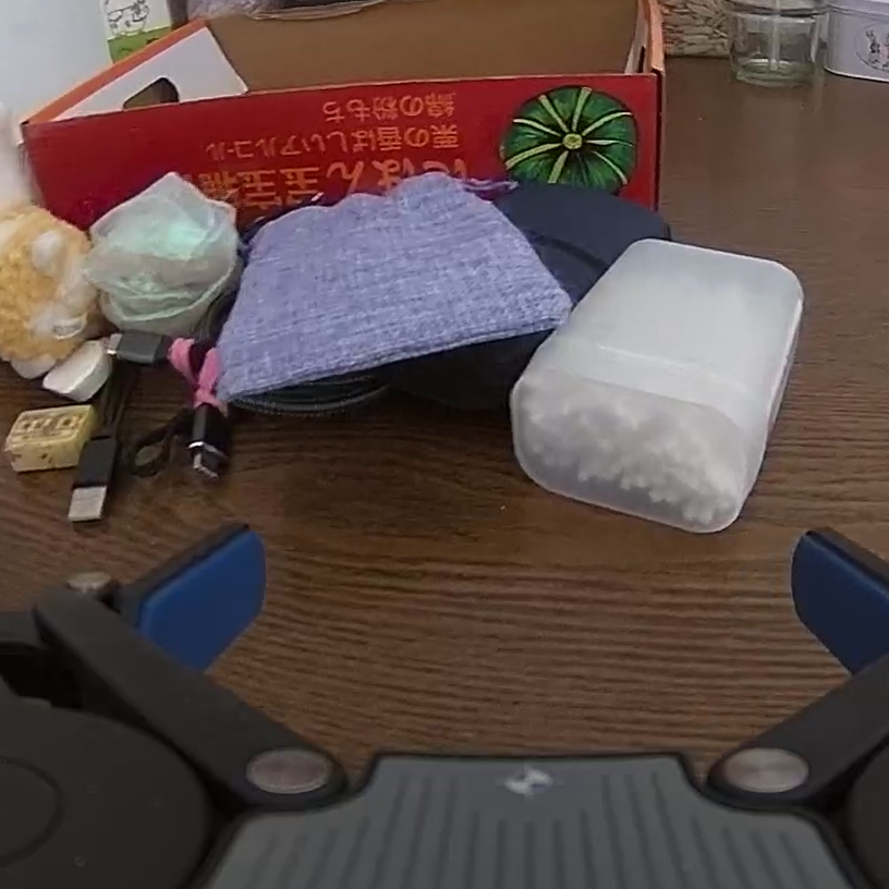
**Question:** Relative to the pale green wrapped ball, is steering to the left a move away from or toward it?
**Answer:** toward

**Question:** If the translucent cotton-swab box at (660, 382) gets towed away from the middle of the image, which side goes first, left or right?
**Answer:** right

